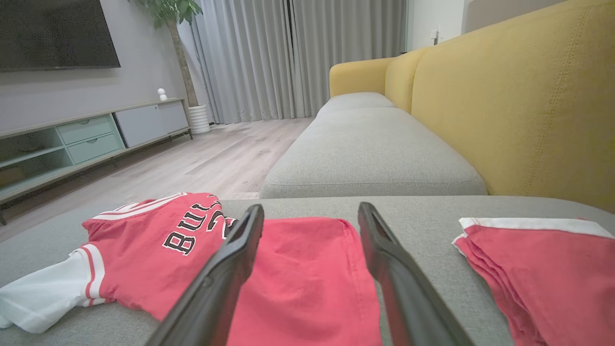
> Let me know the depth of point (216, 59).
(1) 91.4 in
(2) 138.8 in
(2) 138.8 in
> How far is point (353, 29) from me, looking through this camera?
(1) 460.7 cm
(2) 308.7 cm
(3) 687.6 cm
(2) 308.7 cm
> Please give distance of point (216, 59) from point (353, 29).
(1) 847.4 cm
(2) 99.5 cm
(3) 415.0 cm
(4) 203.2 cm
(4) 203.2 cm
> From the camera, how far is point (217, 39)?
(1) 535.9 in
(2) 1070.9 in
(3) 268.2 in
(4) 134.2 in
(4) 134.2 in
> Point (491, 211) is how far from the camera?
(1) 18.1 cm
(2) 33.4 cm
(2) 33.4 cm
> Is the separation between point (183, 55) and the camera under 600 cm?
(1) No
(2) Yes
(2) Yes
